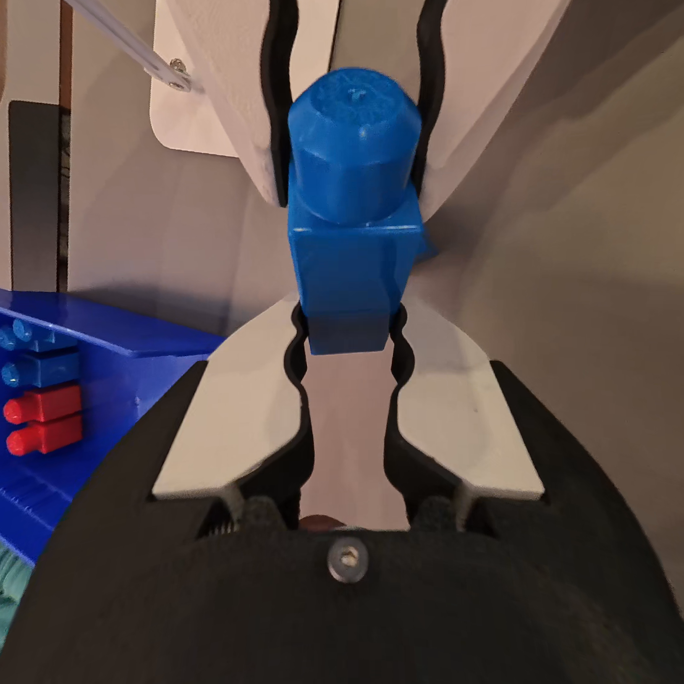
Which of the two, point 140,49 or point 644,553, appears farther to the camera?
point 140,49

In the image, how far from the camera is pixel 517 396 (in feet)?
0.264

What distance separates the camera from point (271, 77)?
71 mm

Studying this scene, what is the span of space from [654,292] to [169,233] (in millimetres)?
356

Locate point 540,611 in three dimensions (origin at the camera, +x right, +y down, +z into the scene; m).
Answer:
(0.026, 0.035, 0.045)

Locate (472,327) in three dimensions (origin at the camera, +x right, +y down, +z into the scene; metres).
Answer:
(0.084, -0.010, 0.213)

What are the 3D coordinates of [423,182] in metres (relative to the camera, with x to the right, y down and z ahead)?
(0.020, -0.040, 0.081)

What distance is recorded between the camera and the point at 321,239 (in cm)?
7.9

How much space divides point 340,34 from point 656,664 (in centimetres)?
30.0

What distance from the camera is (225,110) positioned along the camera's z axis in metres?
0.077

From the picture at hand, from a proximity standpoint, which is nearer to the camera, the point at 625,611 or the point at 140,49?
the point at 625,611

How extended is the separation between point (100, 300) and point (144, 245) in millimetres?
94

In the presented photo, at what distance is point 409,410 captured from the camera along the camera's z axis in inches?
3.06

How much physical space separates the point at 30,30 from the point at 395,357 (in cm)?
52.1

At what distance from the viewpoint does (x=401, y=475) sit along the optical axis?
0.244 feet

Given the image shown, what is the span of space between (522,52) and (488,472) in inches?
3.21

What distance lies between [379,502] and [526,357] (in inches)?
6.05

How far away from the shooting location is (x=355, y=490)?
27.3cm

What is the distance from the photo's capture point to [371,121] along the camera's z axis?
0.059 meters

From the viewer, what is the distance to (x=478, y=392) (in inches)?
3.22
